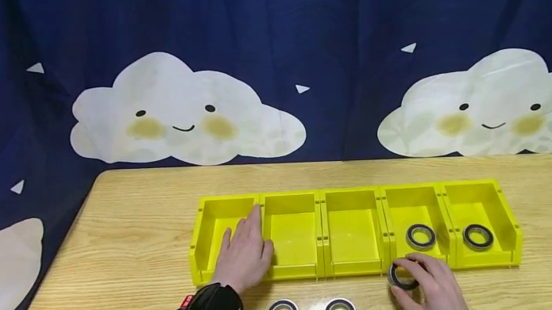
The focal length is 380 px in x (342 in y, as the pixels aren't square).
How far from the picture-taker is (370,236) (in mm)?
678

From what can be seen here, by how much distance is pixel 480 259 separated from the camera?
595 mm

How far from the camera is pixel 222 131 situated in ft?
2.511

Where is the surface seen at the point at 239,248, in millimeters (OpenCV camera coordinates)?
(-54, 159, 608)

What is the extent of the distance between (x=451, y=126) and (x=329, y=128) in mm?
241

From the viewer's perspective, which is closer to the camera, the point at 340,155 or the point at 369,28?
the point at 369,28

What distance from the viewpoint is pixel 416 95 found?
657 millimetres

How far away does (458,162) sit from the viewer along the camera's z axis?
769mm

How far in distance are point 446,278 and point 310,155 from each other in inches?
15.22

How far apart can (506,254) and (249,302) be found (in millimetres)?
427

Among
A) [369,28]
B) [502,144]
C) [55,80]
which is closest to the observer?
[369,28]

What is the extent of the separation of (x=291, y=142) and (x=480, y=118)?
37.3cm

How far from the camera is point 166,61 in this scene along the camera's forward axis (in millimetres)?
658

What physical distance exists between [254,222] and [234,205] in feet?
0.261

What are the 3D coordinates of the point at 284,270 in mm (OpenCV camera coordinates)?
(15, 206, 631)

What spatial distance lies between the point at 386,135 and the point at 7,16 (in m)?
0.633

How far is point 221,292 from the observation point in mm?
511

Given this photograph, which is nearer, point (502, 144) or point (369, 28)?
point (369, 28)

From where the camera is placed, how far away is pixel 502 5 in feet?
1.593

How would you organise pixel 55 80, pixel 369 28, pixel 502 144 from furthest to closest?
pixel 502 144
pixel 55 80
pixel 369 28

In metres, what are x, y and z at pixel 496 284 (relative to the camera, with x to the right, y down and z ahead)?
(0.357, 0.233, 0.593)

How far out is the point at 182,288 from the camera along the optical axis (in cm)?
66.9
